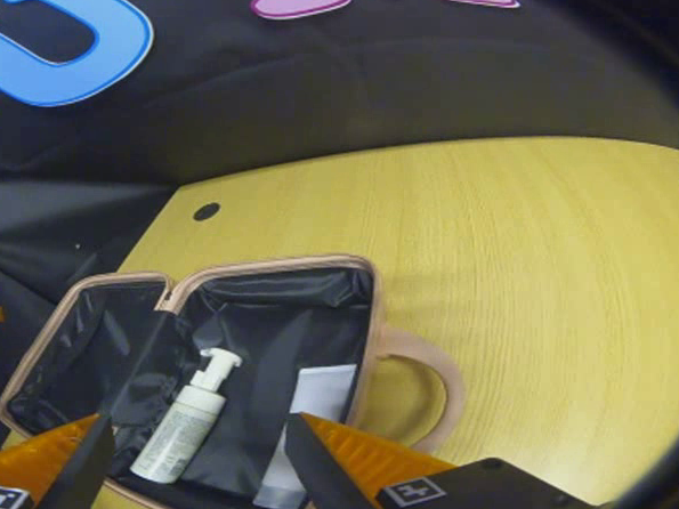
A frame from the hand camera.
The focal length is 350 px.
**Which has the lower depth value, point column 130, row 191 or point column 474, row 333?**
point column 474, row 333

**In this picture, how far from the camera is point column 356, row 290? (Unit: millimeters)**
approx. 326 millimetres

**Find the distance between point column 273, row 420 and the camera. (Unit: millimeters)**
approx. 274 millimetres

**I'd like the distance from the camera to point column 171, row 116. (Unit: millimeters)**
approx. 458 millimetres

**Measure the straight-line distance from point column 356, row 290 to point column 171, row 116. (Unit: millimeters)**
approx. 407 millimetres

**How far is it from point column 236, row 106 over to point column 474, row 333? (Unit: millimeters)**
approx. 450 millimetres

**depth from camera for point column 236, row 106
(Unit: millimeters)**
approx. 457 millimetres

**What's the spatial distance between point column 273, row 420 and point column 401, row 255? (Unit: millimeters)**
approx. 252 millimetres

